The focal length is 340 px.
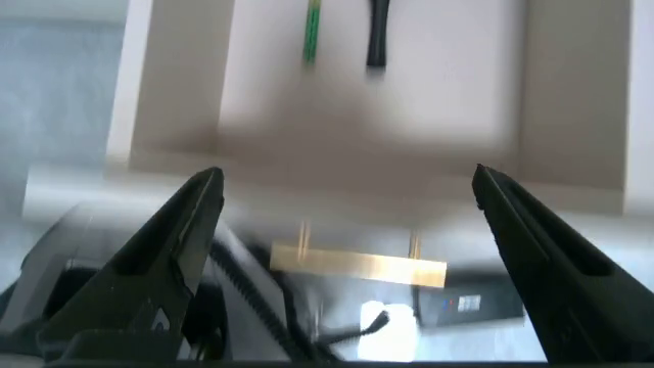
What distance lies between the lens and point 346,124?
38.2cm

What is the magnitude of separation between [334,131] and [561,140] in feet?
0.728

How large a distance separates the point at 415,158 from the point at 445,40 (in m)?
0.144

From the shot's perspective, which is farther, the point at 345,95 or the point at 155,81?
the point at 345,95

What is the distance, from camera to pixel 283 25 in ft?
1.274

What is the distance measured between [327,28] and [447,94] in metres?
0.160

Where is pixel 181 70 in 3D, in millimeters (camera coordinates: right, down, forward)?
(-128, -103, 296)

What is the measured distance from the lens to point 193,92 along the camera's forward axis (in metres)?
0.320

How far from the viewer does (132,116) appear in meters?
0.247

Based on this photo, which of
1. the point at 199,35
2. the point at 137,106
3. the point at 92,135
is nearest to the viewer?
the point at 137,106

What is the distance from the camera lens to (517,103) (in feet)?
1.198

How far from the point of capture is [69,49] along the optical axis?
88.5 centimetres

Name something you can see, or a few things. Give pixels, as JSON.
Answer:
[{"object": "gold handle", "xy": [357, 267]}]

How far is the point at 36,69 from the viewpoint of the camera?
2.918 ft

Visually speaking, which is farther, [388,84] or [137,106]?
[388,84]

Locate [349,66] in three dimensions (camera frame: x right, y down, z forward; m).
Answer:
(0.030, -0.138, 0.386)

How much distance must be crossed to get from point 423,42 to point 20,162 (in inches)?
40.30

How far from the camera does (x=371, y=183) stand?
0.373 m
